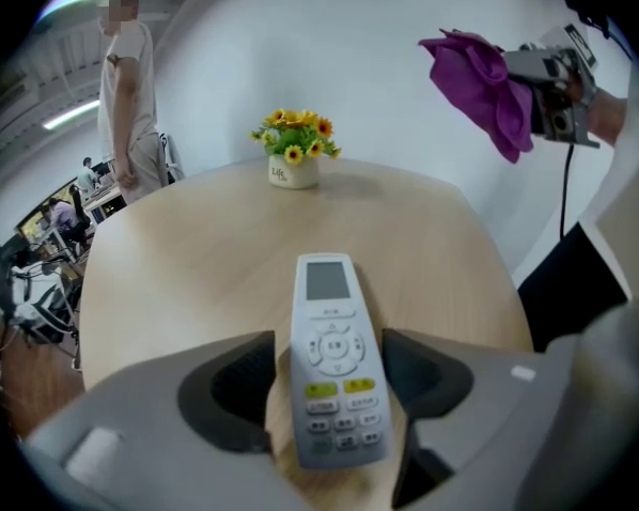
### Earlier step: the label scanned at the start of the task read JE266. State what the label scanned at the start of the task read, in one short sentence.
The label read JE266.

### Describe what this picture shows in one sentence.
A gripper holds a white remote control over a round wooden table with a pot of yellow flowers on it, while a purple cloth is held up at the right and people are in the office behind.

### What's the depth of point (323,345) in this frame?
7.7 cm

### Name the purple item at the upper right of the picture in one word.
Cloth

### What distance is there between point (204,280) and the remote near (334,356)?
14.4 cm

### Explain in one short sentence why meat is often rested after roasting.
Resting lets the juices redistribute so the meat stays moist when it is cut.

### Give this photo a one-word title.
Gripping

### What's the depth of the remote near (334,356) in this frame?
7.3 cm

